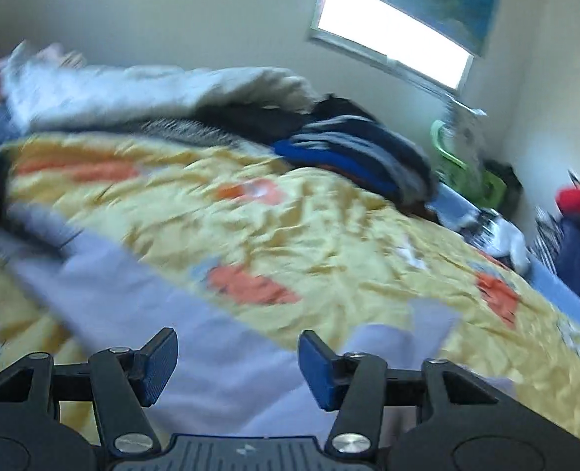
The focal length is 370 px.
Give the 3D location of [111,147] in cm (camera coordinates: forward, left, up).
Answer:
(48.6, 25.7, 13.1)

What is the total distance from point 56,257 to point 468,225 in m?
0.755

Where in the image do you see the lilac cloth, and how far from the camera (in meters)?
(229, 354), 0.233 meters

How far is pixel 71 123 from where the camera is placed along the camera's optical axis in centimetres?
62.2

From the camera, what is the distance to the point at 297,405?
8.12 inches

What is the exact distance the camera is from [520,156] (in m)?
2.238

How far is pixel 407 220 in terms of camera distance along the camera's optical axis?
0.578 meters

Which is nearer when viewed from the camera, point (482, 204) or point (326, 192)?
point (326, 192)

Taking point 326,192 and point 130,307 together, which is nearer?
point 130,307

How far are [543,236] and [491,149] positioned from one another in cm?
132.0

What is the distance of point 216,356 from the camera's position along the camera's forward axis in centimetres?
22.7

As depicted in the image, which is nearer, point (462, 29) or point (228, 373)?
point (228, 373)

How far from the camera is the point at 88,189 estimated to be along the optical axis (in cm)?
38.1

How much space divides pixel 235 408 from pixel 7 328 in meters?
0.151

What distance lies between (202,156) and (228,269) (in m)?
0.325

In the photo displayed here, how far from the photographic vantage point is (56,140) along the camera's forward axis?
430 millimetres

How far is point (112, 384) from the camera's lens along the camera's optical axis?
0.070 metres

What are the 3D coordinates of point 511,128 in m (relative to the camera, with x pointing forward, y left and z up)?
(2.341, -1.683, 0.805)
